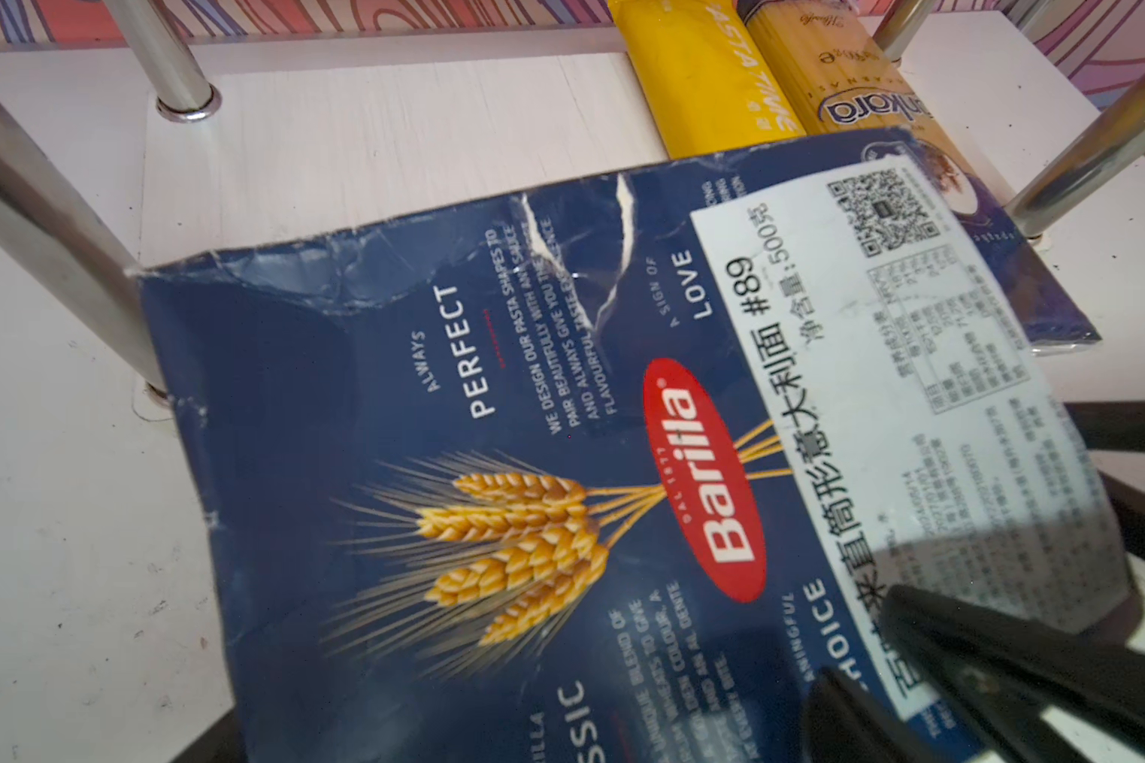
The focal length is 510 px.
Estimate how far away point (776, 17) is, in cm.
33.2
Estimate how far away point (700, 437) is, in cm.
11.5
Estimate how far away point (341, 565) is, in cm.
9.2
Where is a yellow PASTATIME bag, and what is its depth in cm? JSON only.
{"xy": [719, 106], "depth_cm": 27.7}
